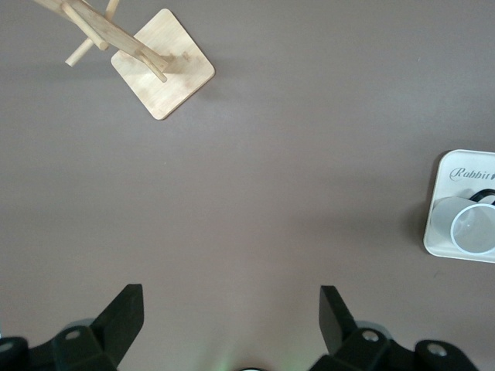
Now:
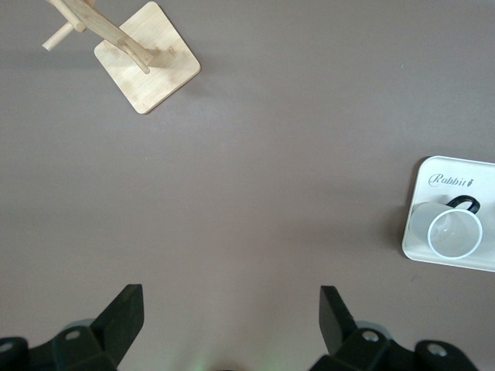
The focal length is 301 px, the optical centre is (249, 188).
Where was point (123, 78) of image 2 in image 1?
[139, 85]
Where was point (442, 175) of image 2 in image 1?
[463, 169]
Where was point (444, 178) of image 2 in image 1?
[466, 172]
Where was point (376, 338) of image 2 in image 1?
on the gripper
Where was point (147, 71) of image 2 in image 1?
[164, 80]
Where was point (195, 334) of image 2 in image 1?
[218, 333]
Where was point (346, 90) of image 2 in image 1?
[362, 86]
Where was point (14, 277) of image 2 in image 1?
[45, 281]
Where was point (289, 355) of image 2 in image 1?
[312, 353]
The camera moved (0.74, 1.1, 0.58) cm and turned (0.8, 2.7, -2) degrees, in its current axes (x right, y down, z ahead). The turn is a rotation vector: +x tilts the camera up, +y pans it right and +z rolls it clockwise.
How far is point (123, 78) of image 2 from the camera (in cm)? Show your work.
Match in image 1: (139, 85)
Lens distortion: small
Corrected for the turn = (139, 85) rotated by (-0.8, -2.7, 2) degrees = (127, 84)
Parallax in y = 84 - 78 = 6 px, too small to triangulate
Estimated depth ≈ 60.7 cm
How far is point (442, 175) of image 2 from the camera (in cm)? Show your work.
Match in image 1: (463, 169)
Lens distortion: small
Corrected for the turn = (463, 169) rotated by (-0.8, -2.7, 2) degrees = (443, 181)
Parallax in y = 181 - 175 = 6 px, too small to triangulate
Estimated depth ≈ 60.8 cm
